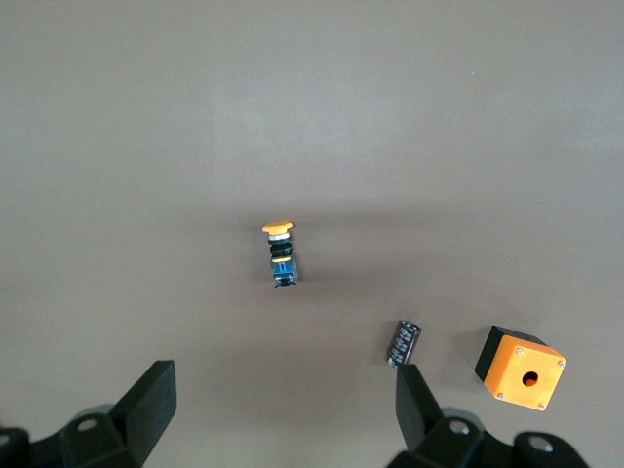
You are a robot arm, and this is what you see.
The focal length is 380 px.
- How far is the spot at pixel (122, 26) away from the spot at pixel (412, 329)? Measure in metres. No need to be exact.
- 0.53 metres
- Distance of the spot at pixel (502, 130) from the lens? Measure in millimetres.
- 480 millimetres
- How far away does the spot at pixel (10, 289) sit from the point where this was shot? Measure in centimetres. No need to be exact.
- 52 centimetres
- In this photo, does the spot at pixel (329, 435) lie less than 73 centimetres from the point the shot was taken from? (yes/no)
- Yes
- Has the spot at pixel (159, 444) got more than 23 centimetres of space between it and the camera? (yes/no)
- Yes
